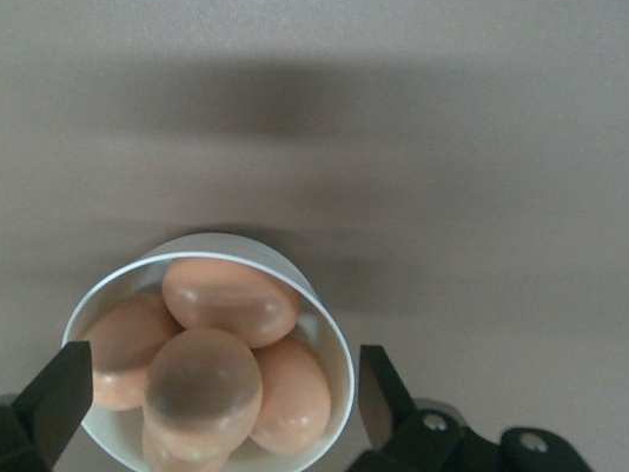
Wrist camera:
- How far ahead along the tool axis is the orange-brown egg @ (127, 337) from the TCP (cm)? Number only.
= 2.0
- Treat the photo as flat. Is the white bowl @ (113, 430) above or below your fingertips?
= below
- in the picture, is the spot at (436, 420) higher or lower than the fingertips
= lower
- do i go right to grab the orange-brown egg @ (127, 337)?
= no
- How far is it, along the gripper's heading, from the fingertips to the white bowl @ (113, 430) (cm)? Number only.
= 3.3
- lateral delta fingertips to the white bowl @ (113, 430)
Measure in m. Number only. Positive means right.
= -0.054
